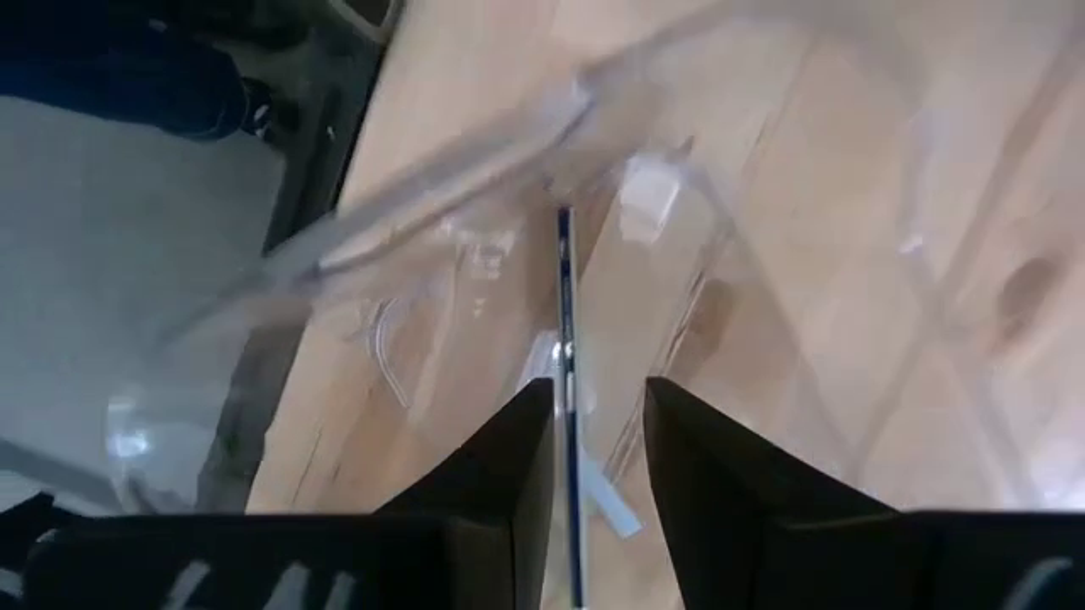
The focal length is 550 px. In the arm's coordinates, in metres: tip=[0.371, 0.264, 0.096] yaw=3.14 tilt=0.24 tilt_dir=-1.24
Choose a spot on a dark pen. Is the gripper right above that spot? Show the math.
Dark pen: at (563, 322)
Going straight down, the gripper lands at: (601, 318)
Error right in the picture: about -0.015 m
Error up in the picture: about -0.002 m
Picture right, in the arm's axes = (cos(yaw), sin(yaw)) = (cos(3.14), sin(3.14)) = (-1.000, 0.002)
Picture up, in the arm's axes = (-sin(yaw), cos(yaw)) = (-0.002, -1.000)
Move = error right * picture right + error up * picture up = -0.015 * (-1.000, 0.002) + (-0.002) * (-0.002, -1.000) = (0.015, 0.002) m
Target = tip + move = (0.371, 0.264) + (0.015, 0.002) = (0.386, 0.266) m
Distance to move = sqrt(0.015^2 + 0.002^2) = 0.015 m
Lined up (within 0.02 m)? 0.015 < 0.02, so yes
